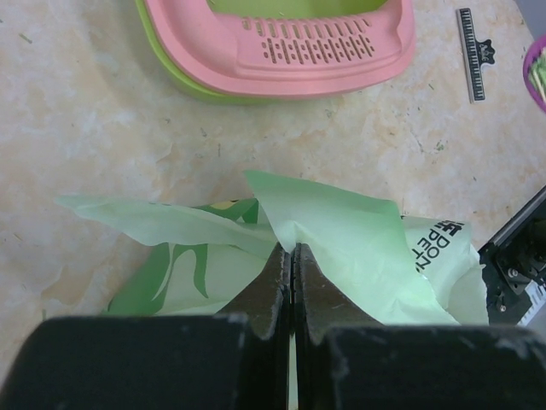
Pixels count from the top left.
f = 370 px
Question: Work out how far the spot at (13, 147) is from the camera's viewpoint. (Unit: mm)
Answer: That's 328 mm.

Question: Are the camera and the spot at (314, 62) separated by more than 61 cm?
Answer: No

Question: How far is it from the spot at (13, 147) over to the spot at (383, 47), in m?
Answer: It's about 0.352 m.

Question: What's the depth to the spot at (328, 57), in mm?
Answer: The camera is 335 mm from the spot at (328, 57).

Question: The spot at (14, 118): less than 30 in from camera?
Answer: Yes

